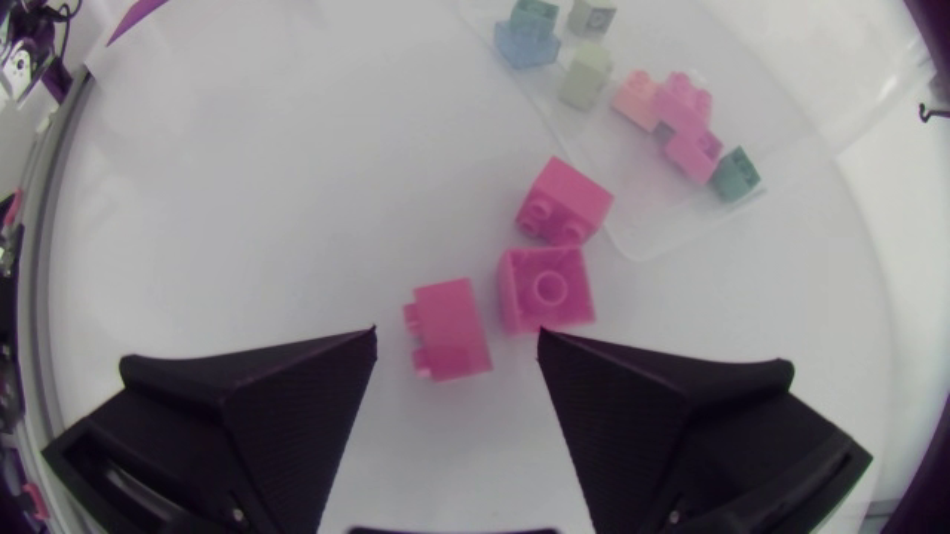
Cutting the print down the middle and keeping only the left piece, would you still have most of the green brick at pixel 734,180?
no
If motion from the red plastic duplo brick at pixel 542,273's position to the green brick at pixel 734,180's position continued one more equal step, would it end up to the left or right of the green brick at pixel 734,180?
right
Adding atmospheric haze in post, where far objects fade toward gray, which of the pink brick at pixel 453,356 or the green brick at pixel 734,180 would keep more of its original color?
the pink brick
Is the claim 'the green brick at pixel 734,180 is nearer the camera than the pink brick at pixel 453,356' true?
no
